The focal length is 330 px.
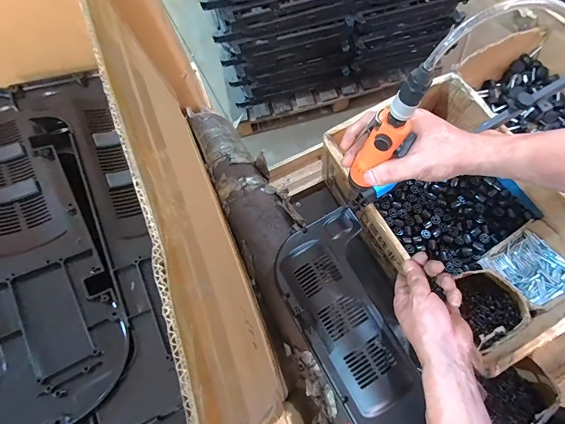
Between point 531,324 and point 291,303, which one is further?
point 531,324

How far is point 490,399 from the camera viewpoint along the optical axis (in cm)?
61.0

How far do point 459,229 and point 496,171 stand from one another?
0.40 m

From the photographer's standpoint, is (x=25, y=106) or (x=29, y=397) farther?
(x=25, y=106)

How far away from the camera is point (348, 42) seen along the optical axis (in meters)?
1.37

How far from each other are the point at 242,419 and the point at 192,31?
7.239 ft

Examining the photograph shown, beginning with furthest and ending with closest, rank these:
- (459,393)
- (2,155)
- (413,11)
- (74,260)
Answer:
(413,11) → (2,155) → (74,260) → (459,393)

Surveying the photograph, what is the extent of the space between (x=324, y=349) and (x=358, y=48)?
1327 millimetres

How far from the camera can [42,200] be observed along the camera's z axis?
471 millimetres

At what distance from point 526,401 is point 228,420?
25.63 inches

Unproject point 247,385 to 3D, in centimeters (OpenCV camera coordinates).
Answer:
(-3.1, 16.0, 30.9)

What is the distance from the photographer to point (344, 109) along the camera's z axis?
1691 millimetres

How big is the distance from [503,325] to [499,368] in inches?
6.17

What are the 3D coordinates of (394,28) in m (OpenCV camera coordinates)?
(0.536, -0.876, 1.519)

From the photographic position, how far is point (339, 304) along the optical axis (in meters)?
0.48

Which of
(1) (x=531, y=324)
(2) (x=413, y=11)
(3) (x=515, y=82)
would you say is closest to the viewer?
(1) (x=531, y=324)

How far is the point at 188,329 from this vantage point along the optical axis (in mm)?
235

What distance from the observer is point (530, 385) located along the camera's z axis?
1.979 ft

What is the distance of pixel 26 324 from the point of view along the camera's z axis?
1.266 feet

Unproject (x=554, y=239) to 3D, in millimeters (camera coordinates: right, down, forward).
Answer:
(566, 58, 625)

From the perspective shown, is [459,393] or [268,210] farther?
[268,210]

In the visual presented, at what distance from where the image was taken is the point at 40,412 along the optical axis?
1.138 feet

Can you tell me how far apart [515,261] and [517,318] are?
133mm
